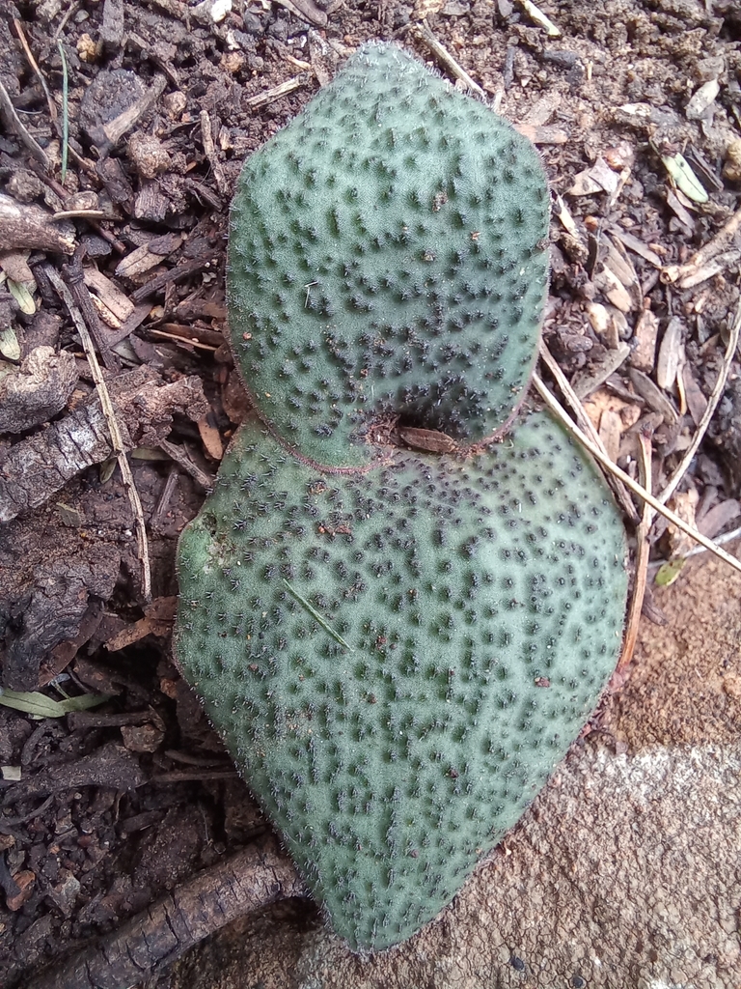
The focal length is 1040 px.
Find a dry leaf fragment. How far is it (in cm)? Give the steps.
Pixel: (670, 354)
Edge pixels: (664, 388), (676, 317)
Apparent span = √((676 − 664)² + (388 − 317)²) = 72 px
True span ≈ 1.3 cm
Depth = focal length × true span / apparent span = 1040 × 1.3 / 72 = 18.8 cm
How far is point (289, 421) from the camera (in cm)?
15.7
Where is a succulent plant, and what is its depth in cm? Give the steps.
Pixel: (381, 544)
Edge pixels: (381, 45), (402, 939)
Apparent span = √((402 − 381)² + (939 − 45)²) = 894 px
True span ≈ 13.2 cm
Depth = focal length × true span / apparent span = 1040 × 13.2 / 894 = 15.4 cm
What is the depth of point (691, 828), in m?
0.16
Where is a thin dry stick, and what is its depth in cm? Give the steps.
Pixel: (112, 427)
Edge pixels: (49, 264), (150, 600)
Apparent span = √((150 − 49)² + (600 − 264)²) = 351 px
True span ≈ 5.4 cm
Depth = focal length × true span / apparent span = 1040 × 5.4 / 351 = 16.0 cm
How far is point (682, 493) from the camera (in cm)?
18.5
